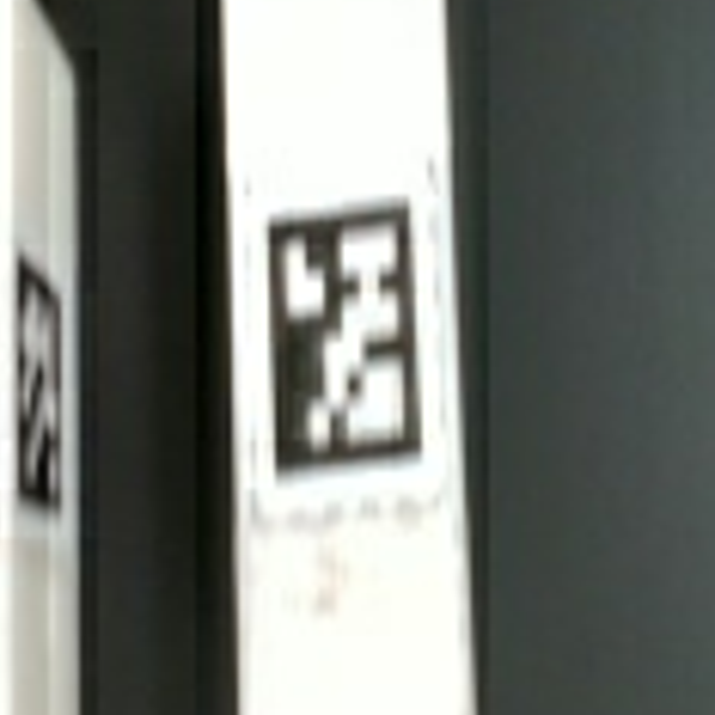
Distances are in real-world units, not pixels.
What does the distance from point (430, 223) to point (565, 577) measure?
0.152 ft

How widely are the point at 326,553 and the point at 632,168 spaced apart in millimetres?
68

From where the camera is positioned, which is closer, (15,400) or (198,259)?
(15,400)

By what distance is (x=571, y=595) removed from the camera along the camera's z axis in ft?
0.507

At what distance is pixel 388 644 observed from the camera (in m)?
0.124

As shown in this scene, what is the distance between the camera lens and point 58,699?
0.142m

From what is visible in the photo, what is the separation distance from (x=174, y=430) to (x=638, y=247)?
7.8 centimetres

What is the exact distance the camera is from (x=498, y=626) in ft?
0.505

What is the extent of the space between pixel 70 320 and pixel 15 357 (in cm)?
2.5

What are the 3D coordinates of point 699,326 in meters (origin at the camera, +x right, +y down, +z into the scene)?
(0.056, -0.003, 0.158)

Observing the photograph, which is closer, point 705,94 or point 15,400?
point 15,400

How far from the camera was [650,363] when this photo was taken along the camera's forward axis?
0.158 meters

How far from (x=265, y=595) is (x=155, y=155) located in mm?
55

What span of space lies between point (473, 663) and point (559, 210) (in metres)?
0.044

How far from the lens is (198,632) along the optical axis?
0.154 meters

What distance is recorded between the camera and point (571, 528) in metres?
0.155

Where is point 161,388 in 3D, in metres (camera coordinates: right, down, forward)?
(-0.032, 0.003, 0.157)

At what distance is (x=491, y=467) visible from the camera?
0.156 m

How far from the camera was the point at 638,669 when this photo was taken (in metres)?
0.154

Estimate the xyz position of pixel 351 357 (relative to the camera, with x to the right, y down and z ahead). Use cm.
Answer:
(-0.1, 0.0, 12.7)
